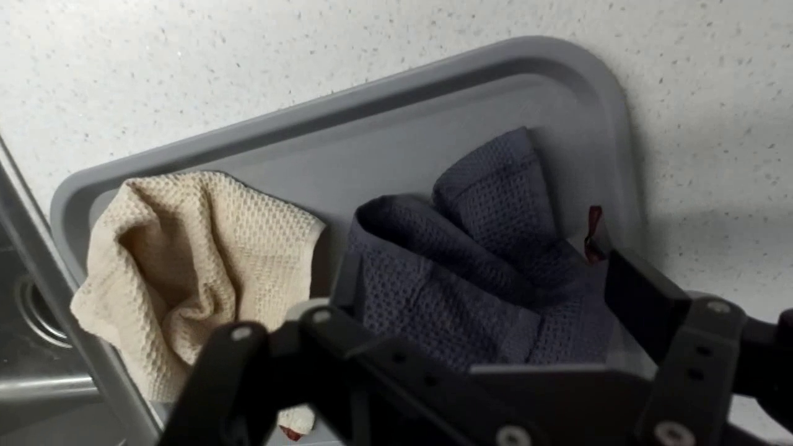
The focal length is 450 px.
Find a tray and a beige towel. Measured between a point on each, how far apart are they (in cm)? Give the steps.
Tray: pixel (383, 153), depth ≈ 29.4 cm
Beige towel: pixel (185, 260), depth ≈ 33.4 cm
Offset across the image ≈ 16.5 cm
Depth offset = 33.4 − 29.4 = 4.0 cm
Straight-line distance = √(offset across the image² + depth offset²) = √(16.5² + 4.0²) = 17.0 cm
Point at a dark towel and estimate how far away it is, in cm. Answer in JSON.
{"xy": [446, 303], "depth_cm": 25.4}
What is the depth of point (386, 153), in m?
0.29
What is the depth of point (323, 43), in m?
0.28
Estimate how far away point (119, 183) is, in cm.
33.1
